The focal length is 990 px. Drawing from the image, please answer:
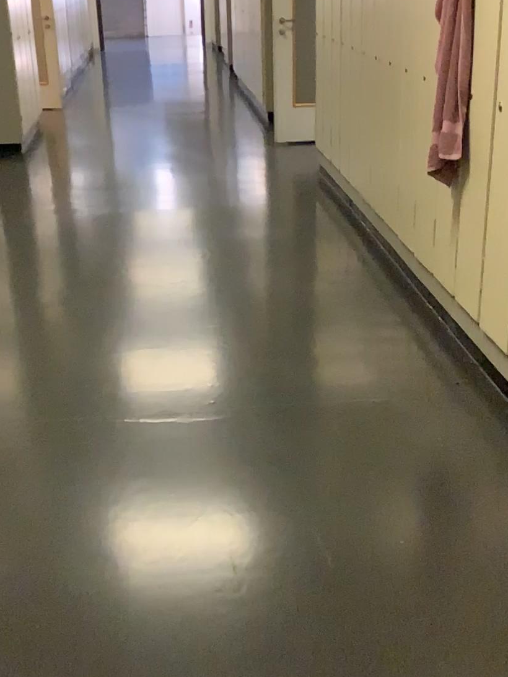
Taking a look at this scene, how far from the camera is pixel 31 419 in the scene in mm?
3414

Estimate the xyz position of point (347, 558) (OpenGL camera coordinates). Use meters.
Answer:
(0.24, -0.57, -2.57)

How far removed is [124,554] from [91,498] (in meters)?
0.33

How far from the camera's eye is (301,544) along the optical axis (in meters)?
2.63

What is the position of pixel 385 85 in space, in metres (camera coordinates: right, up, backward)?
(0.63, 1.23, -4.84)

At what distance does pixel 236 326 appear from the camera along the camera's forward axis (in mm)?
4260

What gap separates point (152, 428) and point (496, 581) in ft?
4.36

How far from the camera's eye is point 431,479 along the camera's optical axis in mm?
2941

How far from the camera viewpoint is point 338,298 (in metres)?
4.55

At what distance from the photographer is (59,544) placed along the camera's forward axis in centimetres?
266

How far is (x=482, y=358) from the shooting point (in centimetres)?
370

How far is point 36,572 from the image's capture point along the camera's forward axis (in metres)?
2.54

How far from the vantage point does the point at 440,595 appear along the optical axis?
240 cm

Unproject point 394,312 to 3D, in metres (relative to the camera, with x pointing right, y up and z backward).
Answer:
(0.62, 0.11, -4.37)
